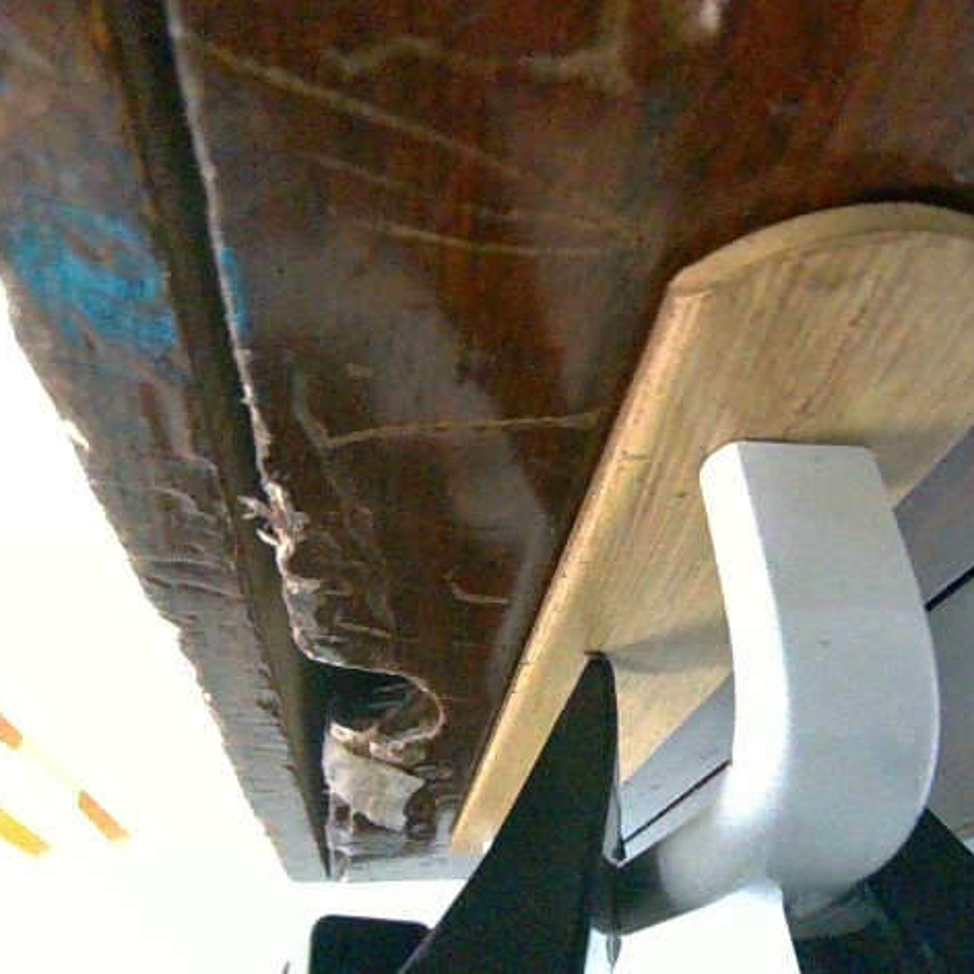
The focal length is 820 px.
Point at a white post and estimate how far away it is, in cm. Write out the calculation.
Position in the image: (822, 644)
Edge pixels: (773, 882), (847, 447)
Span in the image = sqrt((847 - 773)^2 + (882 - 447)^2) = 441 px
True span: about 3.4 cm
Distance = focal length * true span / span in the image = 820 * 3.4 / 441 = 6.3 cm
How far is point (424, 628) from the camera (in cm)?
9.6
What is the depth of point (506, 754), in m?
0.08
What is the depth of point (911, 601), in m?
0.06
